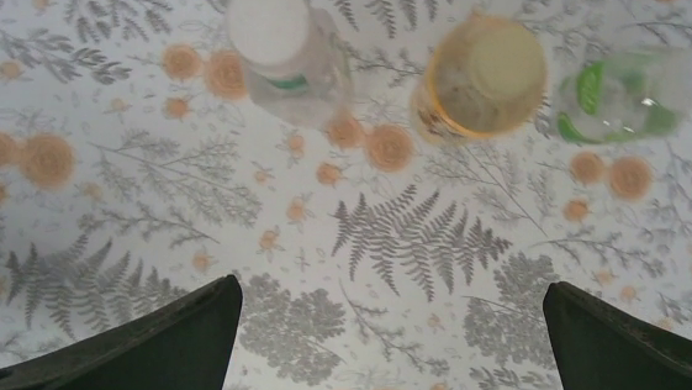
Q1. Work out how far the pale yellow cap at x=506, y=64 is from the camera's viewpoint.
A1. The pale yellow cap at x=506, y=64 appears at a camera distance of 21.5 cm.

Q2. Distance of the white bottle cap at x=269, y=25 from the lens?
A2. Along the camera's viewing axis, the white bottle cap at x=269, y=25 is 21.0 cm out.

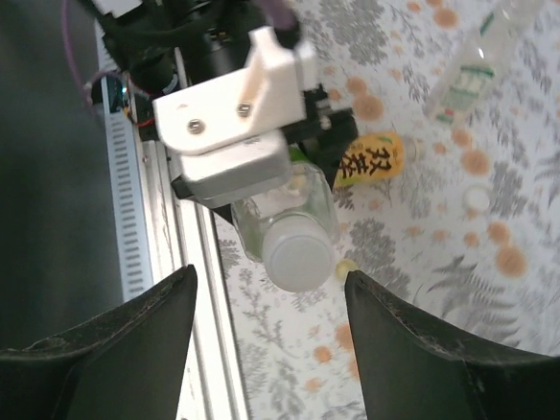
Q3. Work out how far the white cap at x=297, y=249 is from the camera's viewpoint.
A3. The white cap at x=297, y=249 appears at a camera distance of 16.3 cm.

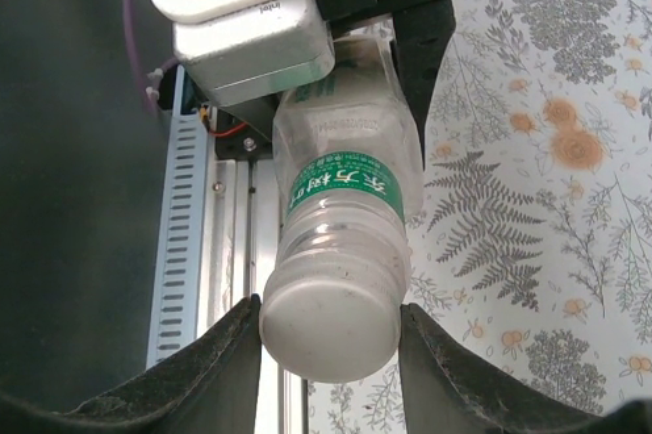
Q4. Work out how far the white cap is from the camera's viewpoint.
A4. The white cap appears at a camera distance of 13.4 cm.

